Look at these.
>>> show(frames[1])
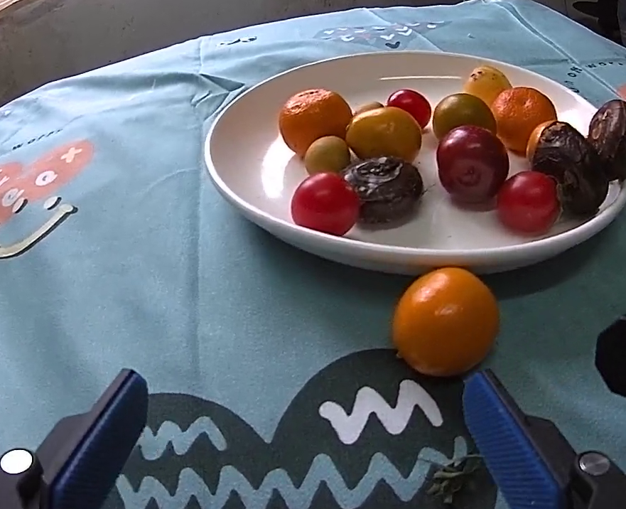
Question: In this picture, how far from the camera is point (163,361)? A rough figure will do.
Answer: 18 cm

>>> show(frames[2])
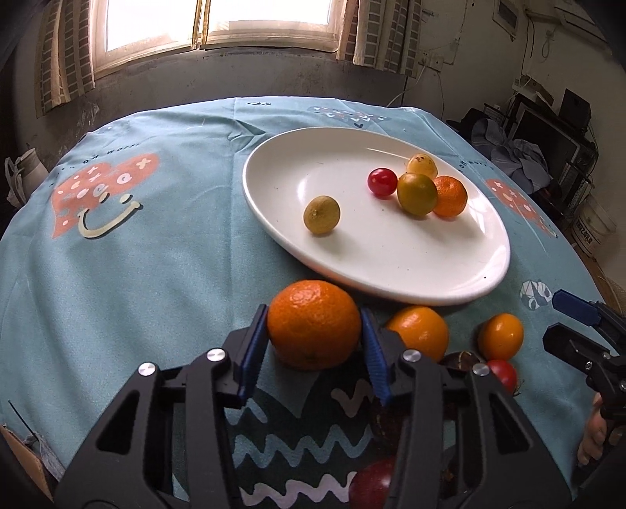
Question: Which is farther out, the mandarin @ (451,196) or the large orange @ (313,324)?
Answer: the mandarin

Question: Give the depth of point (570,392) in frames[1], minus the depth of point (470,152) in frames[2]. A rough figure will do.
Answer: -24 cm

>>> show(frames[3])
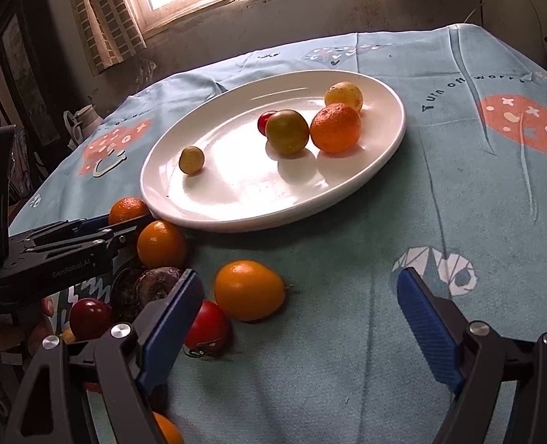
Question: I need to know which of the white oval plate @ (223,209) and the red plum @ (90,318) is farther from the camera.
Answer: the white oval plate

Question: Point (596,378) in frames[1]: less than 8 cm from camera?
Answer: no

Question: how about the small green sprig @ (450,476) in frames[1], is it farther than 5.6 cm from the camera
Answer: yes

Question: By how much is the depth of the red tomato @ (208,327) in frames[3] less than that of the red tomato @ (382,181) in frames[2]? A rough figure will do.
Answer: 7 cm

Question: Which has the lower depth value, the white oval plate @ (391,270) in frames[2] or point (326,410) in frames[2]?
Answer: point (326,410) in frames[2]

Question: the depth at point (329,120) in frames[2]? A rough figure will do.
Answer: 35 cm

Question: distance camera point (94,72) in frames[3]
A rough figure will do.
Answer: 96 cm

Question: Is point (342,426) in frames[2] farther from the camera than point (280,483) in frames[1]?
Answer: no

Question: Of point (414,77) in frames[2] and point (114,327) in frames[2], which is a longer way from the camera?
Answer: point (414,77) in frames[2]

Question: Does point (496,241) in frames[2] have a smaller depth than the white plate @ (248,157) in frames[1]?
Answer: yes

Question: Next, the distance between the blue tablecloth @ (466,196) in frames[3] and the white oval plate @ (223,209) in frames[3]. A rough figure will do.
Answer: 18 cm

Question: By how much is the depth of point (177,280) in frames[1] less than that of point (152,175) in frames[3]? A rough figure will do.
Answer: 5 cm

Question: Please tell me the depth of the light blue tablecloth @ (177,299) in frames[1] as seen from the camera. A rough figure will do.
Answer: 20 cm

